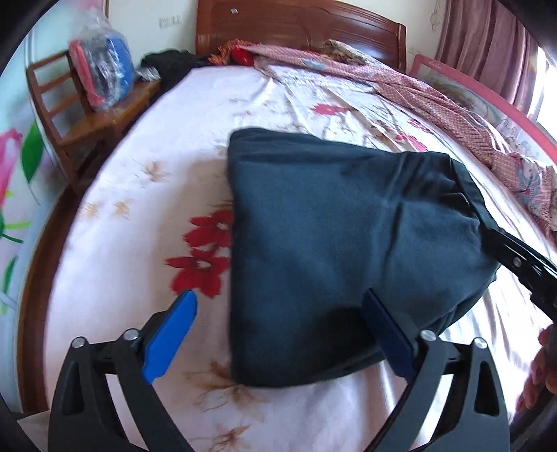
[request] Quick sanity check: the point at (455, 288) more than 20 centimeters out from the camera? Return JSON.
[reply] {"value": false}
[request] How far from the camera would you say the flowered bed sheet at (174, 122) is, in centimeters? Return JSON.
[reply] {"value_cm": 35.7}
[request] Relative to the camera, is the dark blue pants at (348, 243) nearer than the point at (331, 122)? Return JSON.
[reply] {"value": true}
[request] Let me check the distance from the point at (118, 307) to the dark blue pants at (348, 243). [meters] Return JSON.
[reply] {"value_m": 0.194}
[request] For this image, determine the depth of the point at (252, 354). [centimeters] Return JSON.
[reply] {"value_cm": 8.9}
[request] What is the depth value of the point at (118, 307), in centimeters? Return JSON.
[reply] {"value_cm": 13.6}
